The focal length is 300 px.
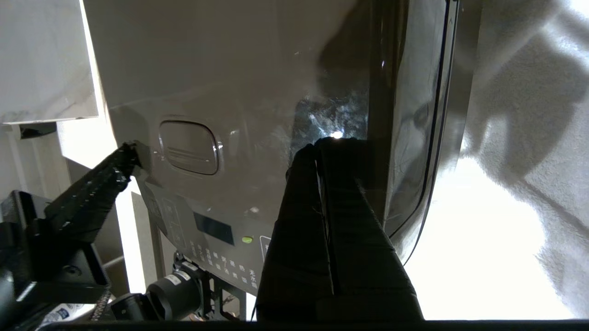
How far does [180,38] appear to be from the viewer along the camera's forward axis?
0.165 meters

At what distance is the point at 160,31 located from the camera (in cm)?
17.4

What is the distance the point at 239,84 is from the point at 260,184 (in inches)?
2.11

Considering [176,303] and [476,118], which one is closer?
[476,118]

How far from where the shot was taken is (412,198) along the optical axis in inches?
6.01

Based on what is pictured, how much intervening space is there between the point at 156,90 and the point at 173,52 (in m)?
0.034

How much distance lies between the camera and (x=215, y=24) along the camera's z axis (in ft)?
0.477

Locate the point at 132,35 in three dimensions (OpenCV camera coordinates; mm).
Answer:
(-107, -84, 194)

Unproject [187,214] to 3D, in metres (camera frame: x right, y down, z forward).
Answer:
(-0.082, 0.037, 0.224)

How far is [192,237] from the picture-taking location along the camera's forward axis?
23.5 cm

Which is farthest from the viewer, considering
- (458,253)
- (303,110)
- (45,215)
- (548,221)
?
(458,253)

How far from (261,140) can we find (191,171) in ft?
0.238

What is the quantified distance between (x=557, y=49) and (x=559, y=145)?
0.072 m

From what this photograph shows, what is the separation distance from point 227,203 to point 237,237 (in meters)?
0.025

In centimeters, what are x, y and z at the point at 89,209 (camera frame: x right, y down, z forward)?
(-15.2, 3.3, 21.8)

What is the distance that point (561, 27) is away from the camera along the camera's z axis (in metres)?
0.216

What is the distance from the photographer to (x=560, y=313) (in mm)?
251

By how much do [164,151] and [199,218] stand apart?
5.4 cm

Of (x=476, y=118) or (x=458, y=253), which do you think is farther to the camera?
(x=458, y=253)

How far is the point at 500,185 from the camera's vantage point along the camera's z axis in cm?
26.1

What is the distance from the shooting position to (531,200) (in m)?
0.251

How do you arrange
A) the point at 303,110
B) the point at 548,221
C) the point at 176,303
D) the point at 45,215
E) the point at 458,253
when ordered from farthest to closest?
the point at 176,303
the point at 458,253
the point at 548,221
the point at 45,215
the point at 303,110
